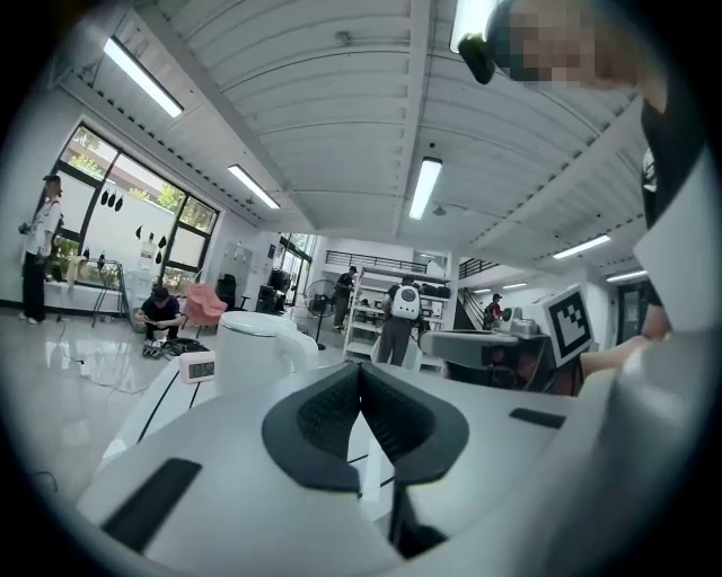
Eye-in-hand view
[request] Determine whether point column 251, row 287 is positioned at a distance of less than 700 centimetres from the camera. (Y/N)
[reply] Y
